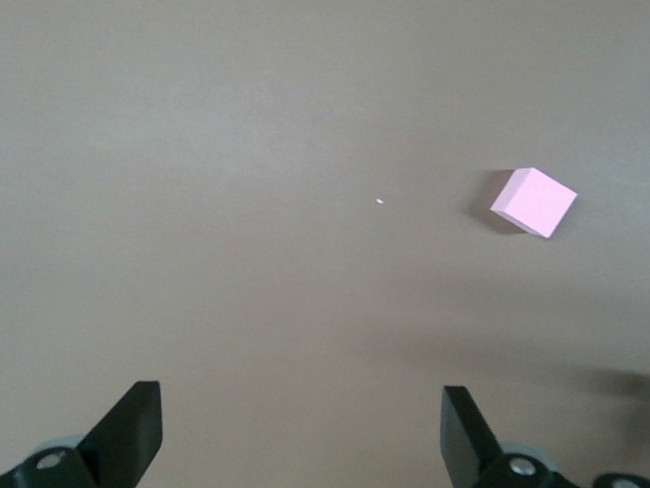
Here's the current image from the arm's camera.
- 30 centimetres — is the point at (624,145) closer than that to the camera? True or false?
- False.
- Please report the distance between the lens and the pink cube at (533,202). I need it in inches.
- 21.1 inches.
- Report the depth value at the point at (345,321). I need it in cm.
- 63.5 centimetres.
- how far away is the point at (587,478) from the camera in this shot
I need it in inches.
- 24.9 inches.
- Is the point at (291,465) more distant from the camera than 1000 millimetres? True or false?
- False.
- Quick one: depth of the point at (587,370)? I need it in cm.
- 61.7 centimetres.
